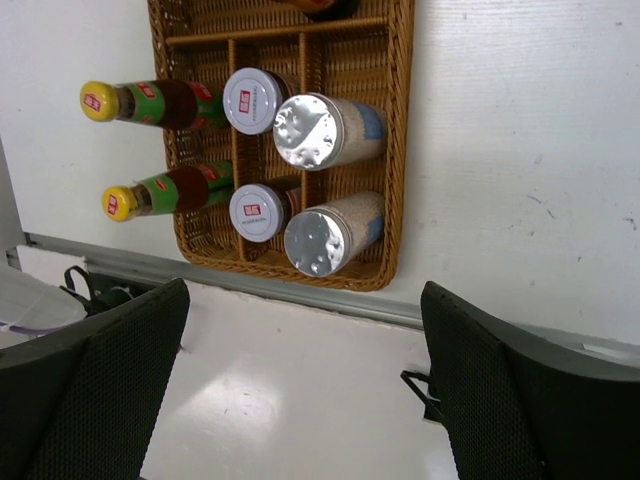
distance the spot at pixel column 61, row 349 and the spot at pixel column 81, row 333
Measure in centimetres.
1.1 cm
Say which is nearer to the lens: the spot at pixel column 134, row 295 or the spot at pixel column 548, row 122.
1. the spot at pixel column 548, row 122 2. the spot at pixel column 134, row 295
1
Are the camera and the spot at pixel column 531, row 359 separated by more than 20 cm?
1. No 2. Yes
1
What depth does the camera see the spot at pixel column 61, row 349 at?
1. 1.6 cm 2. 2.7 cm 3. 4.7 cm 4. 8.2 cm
4
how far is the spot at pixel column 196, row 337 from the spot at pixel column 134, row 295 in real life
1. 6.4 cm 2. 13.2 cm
2
